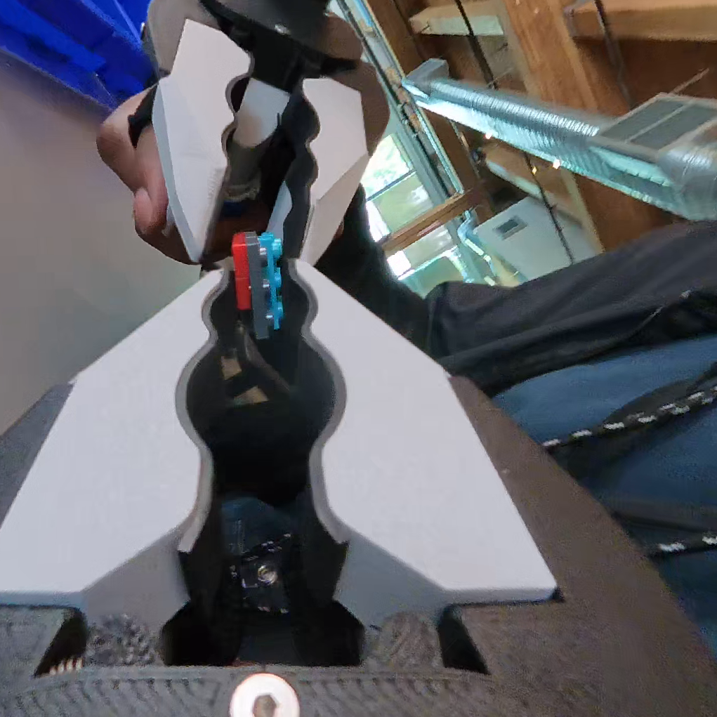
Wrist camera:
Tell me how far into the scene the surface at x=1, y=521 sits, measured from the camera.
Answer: Roughly 66 millimeters
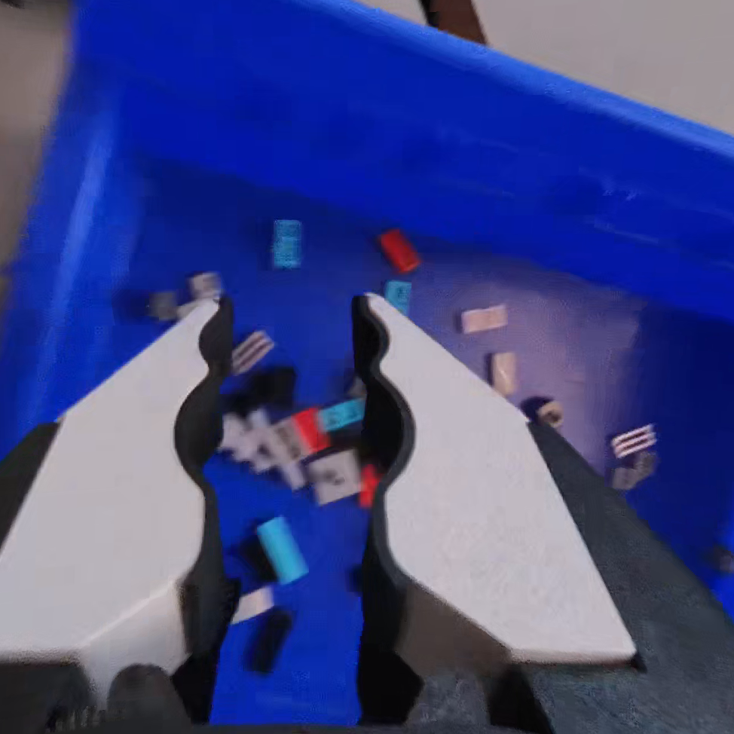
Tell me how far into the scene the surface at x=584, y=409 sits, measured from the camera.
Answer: Roughly 250 millimeters
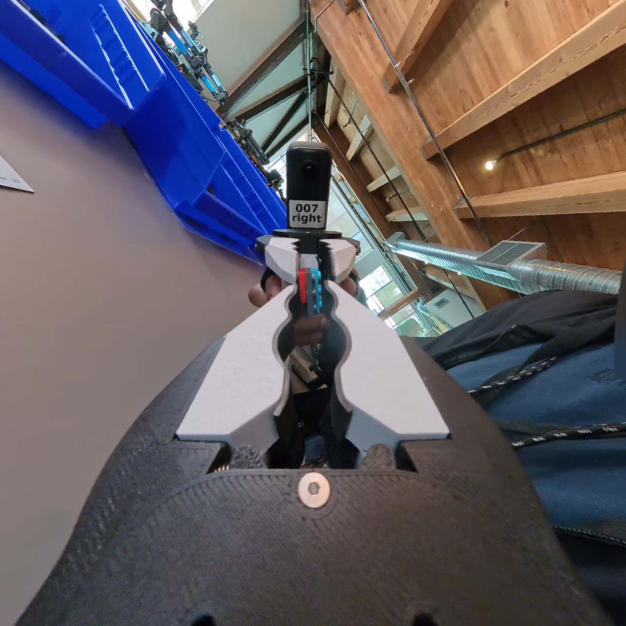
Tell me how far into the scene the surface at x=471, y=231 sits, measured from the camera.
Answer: Roughly 4742 millimeters
